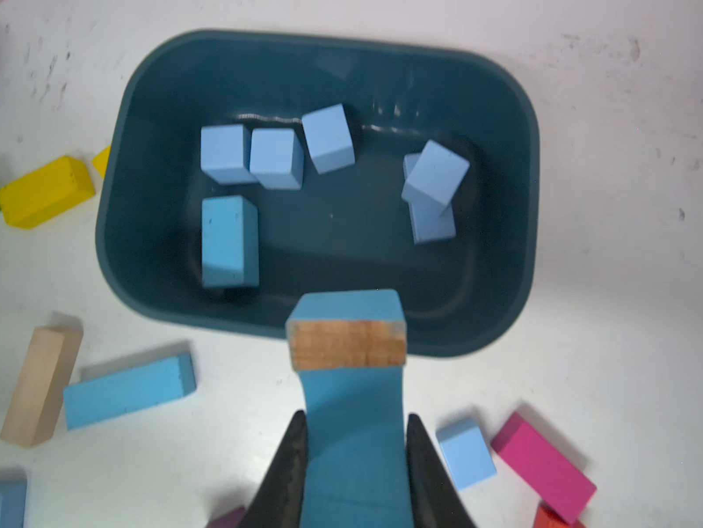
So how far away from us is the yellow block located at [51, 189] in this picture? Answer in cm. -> It's 22.6cm away.
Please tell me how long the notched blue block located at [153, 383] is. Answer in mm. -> That's around 89mm.
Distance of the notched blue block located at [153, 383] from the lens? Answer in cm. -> Depth: 20.8cm.
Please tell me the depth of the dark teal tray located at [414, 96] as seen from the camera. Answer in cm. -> The camera is 21.0cm from the dark teal tray located at [414, 96].
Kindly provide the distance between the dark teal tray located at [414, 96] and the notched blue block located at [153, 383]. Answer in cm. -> Approximately 26.4cm.
